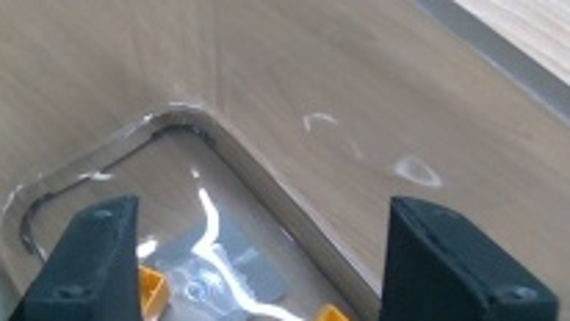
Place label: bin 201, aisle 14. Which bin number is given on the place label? Bin 201
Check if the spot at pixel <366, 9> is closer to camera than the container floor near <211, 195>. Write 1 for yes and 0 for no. 1
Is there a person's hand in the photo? No, there is no hand in view.
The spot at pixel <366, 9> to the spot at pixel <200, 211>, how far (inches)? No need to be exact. 5
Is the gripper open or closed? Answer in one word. Open
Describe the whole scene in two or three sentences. Two dark gripper fingers are held apart over a clear plastic container with rounded corners. Parts of orange objects show near the bottom of the view, and bright reflections shine off the container floor. The surface seen through and around the container looks like light brown wood.
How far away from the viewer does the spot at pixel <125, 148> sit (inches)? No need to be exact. 12
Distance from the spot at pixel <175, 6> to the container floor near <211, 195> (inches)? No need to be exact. 3
